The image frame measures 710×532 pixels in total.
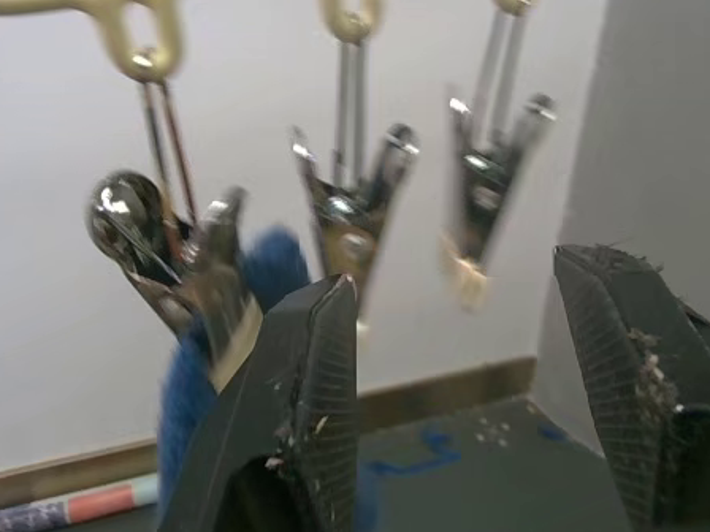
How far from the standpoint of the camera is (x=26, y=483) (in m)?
0.861

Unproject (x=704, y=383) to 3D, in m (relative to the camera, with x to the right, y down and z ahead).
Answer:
(0.038, 0.013, 0.064)

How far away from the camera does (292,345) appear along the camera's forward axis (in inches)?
3.18

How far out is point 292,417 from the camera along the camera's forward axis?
0.230ft

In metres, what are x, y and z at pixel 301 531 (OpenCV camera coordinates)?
(-0.006, 0.029, 0.070)

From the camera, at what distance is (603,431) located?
0.079 meters

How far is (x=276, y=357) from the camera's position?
0.079m

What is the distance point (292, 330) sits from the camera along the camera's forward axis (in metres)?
0.083

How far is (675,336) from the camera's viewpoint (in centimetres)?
7.1

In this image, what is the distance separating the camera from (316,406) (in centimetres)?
7.5

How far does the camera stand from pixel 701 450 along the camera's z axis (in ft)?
0.205

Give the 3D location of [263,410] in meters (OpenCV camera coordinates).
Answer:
(-0.010, 0.016, 0.072)
